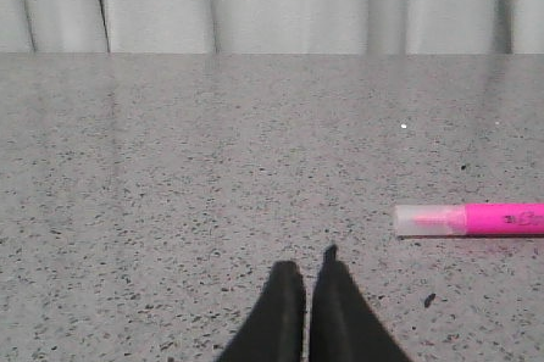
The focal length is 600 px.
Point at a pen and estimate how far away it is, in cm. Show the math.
Position in the image: (525, 218)
Endpoints: (524, 203), (525, 235)
Apparent span = √((525 - 524)² + (235 - 203)²) = 32 px
Real span ≈ 1.6 cm
Depth = focal length × real span / apparent span = 600 × 1.6 / 32 = 30.0 cm
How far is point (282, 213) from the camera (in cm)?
32.3
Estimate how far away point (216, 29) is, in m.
0.638
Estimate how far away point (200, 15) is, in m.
0.606
